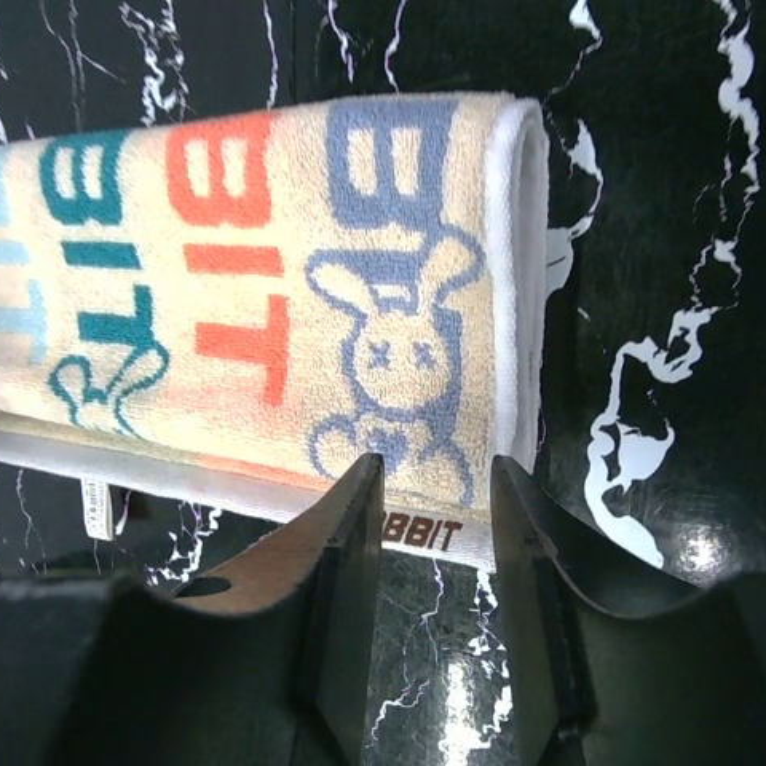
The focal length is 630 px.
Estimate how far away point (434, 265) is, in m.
0.17
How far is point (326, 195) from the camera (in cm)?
17.5
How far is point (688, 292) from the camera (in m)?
0.17
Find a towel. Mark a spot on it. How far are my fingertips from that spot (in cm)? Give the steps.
Where the fingertips would meet: pixel (436, 471), depth ≈ 14.9 cm
Towel: pixel (211, 310), depth ≈ 20.8 cm
Forward = object depth - fingertip depth = 20.8 - 14.9 = 5.9 cm
Right of the fingertips ≈ -7.6 cm
Down from the fingertips ≈ -4.6 cm
Straight-line distance = sqrt(forward^2 + right^2 + down^2) = sqrt(5.9^2 + (-7.6)^2 + (-4.6)^2) = 10.7 cm
